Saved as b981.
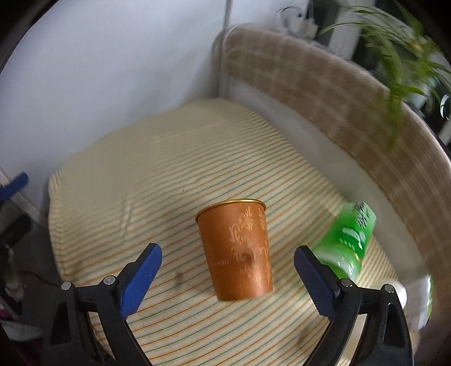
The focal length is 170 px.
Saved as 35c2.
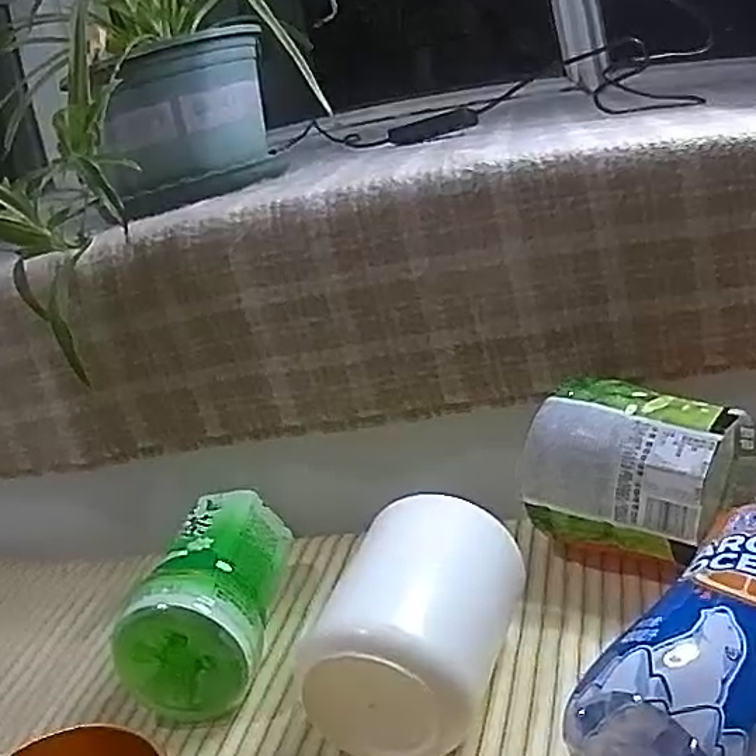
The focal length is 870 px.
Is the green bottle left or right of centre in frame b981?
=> right
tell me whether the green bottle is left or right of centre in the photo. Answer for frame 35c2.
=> left
